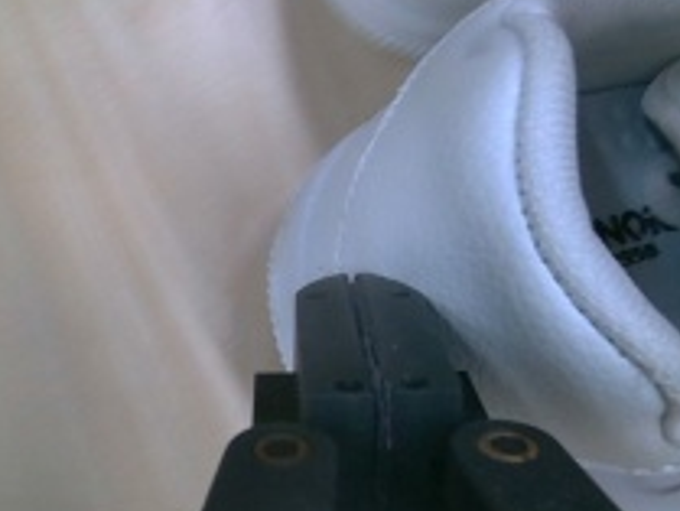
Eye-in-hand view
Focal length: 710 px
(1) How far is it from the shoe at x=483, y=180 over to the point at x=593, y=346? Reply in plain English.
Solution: Approximately 1.0 inches.
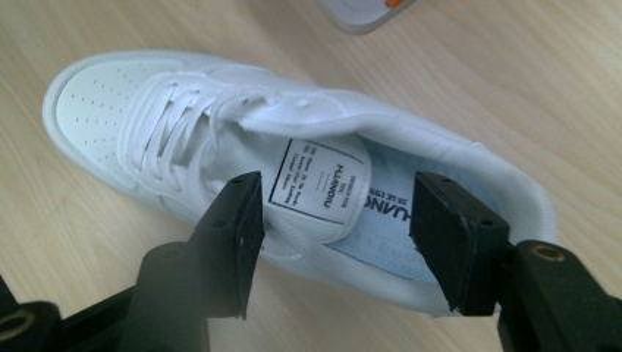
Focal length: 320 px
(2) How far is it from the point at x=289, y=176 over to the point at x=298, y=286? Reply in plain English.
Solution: Approximately 3.8 inches.
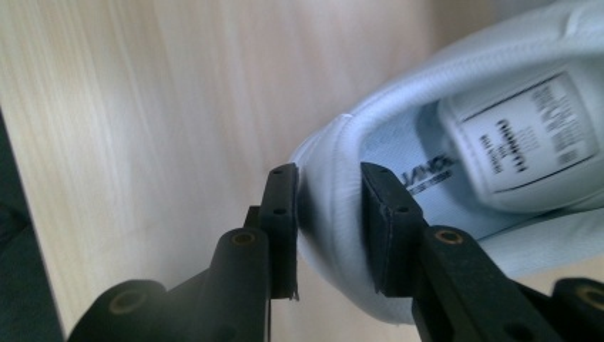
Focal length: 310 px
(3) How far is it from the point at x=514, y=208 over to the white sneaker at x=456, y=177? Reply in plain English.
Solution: Approximately 1.2 inches.
